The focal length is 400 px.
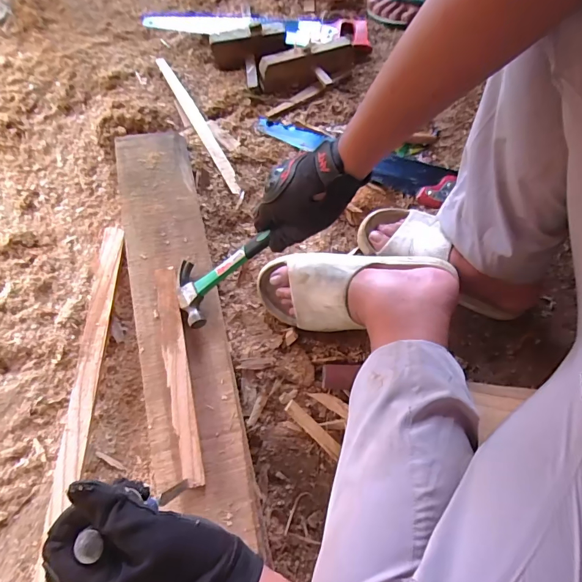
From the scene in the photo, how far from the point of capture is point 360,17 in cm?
87.9

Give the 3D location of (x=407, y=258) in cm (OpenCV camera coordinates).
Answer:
(17.2, -4.8, 59.1)

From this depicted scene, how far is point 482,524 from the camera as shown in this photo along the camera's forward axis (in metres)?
0.32

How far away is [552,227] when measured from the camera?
0.50 m

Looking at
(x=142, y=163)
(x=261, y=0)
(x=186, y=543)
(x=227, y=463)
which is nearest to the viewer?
(x=186, y=543)

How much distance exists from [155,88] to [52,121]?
0.681 ft

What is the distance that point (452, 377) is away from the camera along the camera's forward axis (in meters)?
0.43

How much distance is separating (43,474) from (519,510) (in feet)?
1.95

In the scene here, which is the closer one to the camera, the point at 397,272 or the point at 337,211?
the point at 337,211

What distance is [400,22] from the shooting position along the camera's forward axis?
2.902ft

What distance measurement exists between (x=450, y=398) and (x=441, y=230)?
304mm

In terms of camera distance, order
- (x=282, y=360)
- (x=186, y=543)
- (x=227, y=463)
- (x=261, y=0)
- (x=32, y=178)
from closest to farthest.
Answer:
(x=186, y=543) < (x=227, y=463) < (x=282, y=360) < (x=32, y=178) < (x=261, y=0)

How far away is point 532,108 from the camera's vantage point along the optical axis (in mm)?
400

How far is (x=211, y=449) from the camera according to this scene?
0.51 m

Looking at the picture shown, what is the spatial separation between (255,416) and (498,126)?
48.7cm

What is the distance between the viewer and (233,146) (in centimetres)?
73.5

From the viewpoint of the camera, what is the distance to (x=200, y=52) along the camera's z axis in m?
0.82

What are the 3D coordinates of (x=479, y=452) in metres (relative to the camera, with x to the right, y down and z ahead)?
(0.181, 0.155, 0.384)

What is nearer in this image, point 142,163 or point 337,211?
point 337,211

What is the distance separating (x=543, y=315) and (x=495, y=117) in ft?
1.14

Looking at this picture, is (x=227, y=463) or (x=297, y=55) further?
(x=297, y=55)

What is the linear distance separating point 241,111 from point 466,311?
1.805 ft

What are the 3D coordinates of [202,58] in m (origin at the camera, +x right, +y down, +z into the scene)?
(-0.179, -0.471, 0.811)
